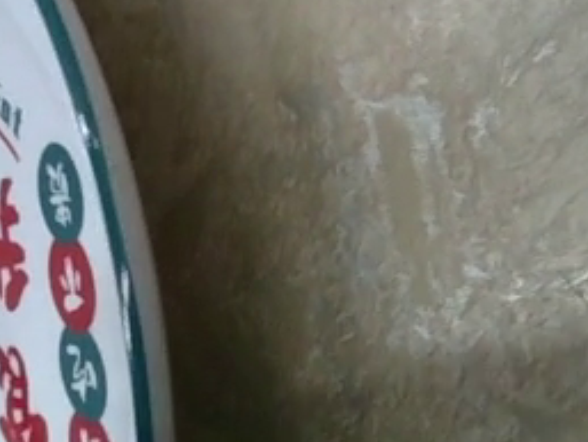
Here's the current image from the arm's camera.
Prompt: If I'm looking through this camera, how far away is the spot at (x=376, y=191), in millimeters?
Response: 124 millimeters.

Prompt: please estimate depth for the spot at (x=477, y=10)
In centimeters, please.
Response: 11 centimeters.

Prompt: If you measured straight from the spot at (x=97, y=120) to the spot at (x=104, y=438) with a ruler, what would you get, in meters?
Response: 0.07 meters.

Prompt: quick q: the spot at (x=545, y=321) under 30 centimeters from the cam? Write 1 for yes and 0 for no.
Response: 1

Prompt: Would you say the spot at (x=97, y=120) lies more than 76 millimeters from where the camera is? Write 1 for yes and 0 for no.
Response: 1

